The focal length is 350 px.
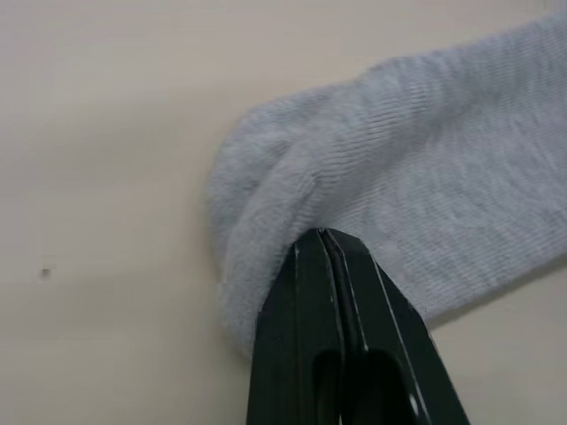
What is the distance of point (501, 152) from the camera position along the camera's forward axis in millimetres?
103

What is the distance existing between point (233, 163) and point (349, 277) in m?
0.049

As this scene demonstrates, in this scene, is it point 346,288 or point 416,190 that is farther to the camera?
point 416,190

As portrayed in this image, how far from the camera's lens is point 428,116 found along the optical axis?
3.70 inches

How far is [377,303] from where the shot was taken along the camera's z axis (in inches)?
2.48

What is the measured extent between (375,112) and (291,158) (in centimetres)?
2.4

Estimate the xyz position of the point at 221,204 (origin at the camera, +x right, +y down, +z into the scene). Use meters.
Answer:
(-0.017, -0.002, 0.096)

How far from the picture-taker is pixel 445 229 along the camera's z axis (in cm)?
9.5

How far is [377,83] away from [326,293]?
0.059 meters

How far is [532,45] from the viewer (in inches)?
4.03

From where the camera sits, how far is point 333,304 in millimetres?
63

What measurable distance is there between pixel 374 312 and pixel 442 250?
0.042 metres

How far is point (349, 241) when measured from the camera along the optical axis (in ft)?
0.248

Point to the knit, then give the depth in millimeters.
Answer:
[390,186], 95 millimeters

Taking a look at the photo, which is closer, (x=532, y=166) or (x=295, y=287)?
(x=295, y=287)

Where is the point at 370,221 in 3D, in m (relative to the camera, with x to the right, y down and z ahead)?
(0.023, 0.003, 0.093)

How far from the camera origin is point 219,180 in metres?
0.098
